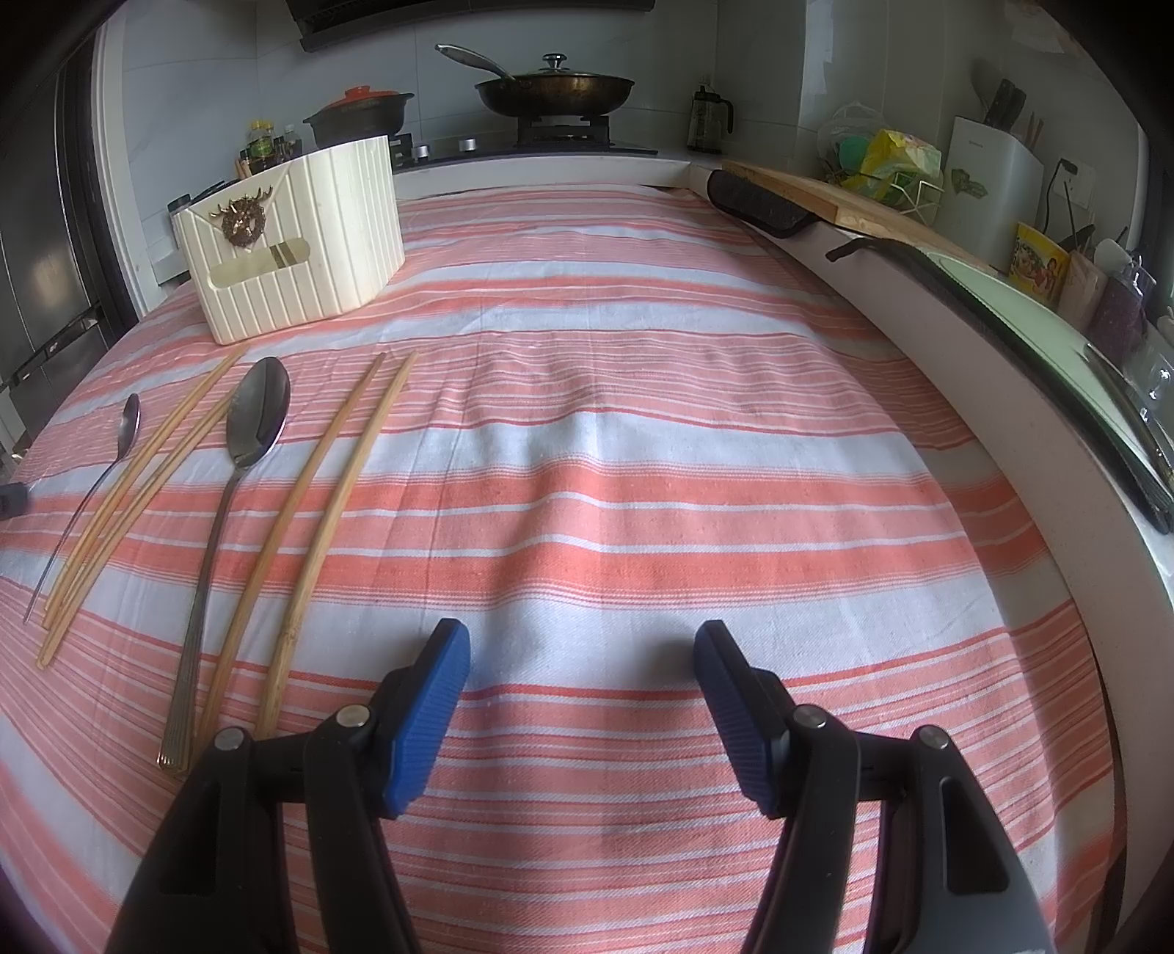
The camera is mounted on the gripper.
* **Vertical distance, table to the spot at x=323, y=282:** 2.8cm
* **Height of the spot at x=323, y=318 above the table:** 0.0cm
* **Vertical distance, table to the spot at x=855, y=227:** 6.2cm
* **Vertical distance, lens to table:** 11.5cm
